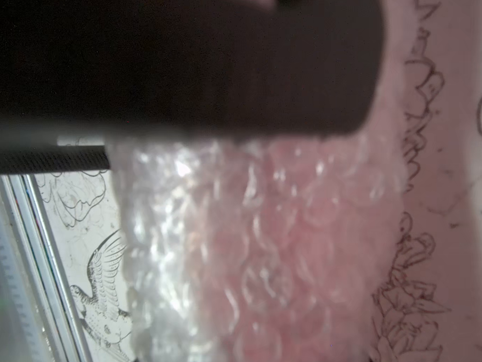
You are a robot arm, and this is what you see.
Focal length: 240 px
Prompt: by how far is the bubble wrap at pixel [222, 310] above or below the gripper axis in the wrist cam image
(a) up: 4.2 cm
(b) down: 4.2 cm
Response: (a) up: 4.2 cm

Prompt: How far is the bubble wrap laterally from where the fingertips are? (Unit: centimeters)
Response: Left: 0.7 cm

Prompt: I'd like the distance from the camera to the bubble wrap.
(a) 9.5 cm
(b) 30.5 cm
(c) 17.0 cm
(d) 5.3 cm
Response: (d) 5.3 cm

